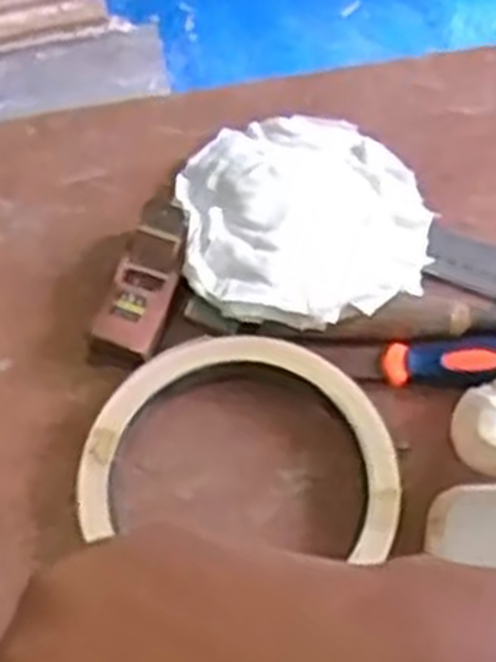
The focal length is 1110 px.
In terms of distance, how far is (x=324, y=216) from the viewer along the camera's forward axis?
2.454 ft

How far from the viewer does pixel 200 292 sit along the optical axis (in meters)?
0.71

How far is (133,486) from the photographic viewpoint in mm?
696

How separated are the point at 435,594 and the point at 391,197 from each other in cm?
52.0

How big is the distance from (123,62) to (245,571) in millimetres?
1727

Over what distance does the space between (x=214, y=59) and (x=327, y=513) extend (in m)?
1.30

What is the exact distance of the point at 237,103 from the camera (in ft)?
2.66

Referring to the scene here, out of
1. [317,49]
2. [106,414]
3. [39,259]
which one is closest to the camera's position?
[106,414]

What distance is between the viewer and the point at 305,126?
0.80m

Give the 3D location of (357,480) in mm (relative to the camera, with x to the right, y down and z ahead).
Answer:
(65, 89, 689)

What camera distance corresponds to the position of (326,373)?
696mm

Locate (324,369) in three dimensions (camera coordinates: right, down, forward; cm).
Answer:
(4.7, 2.3, 69.6)

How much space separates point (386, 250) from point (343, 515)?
18.0 centimetres

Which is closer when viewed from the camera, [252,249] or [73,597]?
[73,597]

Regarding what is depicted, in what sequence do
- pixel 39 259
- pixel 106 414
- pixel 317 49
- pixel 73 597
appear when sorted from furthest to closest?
pixel 317 49 → pixel 39 259 → pixel 106 414 → pixel 73 597

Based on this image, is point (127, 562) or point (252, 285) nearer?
point (127, 562)

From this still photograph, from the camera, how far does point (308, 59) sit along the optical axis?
6.035 feet

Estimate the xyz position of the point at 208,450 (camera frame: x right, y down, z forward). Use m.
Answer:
(-0.025, 0.073, 0.701)

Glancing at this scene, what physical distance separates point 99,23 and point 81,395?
1.33 m

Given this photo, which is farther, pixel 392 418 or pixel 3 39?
pixel 3 39

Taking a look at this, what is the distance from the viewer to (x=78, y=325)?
73.9 cm

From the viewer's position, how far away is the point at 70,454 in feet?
2.30

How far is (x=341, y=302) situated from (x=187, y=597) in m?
0.45
